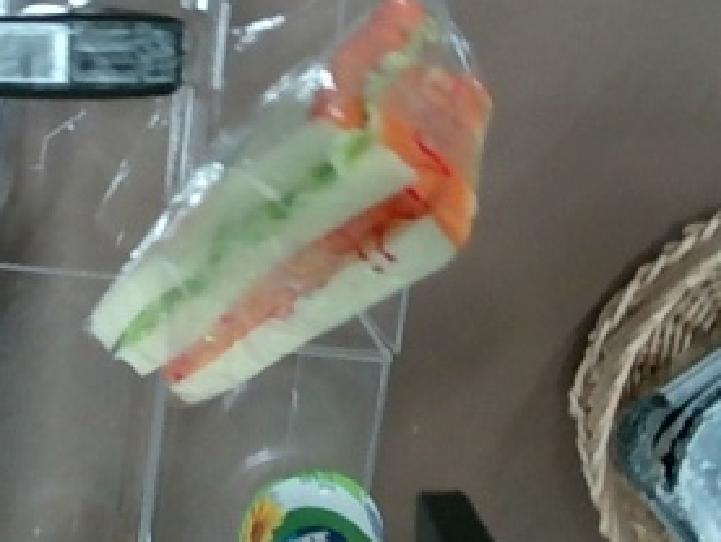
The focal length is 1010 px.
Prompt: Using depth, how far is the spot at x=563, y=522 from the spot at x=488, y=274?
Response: That's roughly 0.145 meters.

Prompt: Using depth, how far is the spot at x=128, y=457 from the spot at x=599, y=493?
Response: That's roughly 0.225 meters.

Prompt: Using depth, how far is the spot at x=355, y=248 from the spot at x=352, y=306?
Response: That's roughly 0.020 meters.

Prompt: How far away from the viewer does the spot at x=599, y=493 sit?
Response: About 0.496 meters.

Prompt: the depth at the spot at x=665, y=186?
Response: 0.526 meters from the camera.

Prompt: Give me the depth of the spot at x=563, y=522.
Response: Looks like 0.571 meters.

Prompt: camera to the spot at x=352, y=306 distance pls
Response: The spot at x=352, y=306 sits about 0.261 meters away.

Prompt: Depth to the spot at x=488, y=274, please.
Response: 0.522 meters, roughly.

